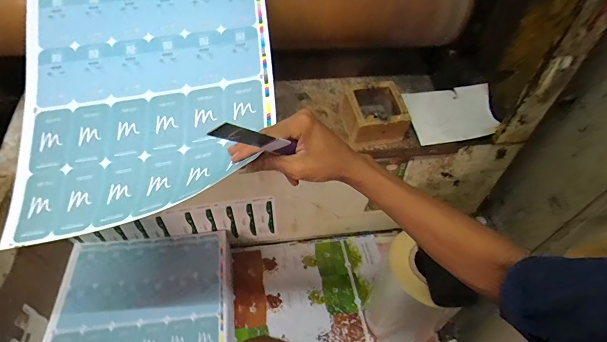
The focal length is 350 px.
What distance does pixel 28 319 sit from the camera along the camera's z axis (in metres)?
0.68

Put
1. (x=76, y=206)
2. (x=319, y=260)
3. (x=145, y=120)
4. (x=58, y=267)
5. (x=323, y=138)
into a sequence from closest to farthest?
(x=323, y=138)
(x=76, y=206)
(x=145, y=120)
(x=58, y=267)
(x=319, y=260)

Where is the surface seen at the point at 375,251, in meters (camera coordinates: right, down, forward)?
(0.213, 0.237, 1.024)

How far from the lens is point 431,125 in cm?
86.2

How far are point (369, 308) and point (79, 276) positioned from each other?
708 millimetres

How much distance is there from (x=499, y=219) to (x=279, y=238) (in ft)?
2.61

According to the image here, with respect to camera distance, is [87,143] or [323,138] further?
[87,143]

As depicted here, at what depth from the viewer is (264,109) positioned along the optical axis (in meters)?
0.46

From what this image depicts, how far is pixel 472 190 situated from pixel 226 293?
707 millimetres

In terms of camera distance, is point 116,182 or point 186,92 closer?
point 116,182

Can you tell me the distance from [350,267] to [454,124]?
18.70 inches

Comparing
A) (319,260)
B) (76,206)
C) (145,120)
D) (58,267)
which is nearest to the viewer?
(76,206)

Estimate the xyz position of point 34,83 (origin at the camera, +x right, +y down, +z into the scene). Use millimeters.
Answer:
(-398, -129, 514)

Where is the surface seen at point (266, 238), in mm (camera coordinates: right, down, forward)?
(-107, 194, 995)

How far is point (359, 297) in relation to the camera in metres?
0.91

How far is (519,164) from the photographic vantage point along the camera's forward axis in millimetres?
1106

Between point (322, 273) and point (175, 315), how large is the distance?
0.39 m

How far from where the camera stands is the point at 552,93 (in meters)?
0.73

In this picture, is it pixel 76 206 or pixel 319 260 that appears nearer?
pixel 76 206

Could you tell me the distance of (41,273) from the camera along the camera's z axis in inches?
28.53

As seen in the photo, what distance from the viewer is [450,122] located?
88.2 centimetres

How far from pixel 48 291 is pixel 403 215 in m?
0.77

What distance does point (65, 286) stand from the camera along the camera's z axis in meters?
0.79
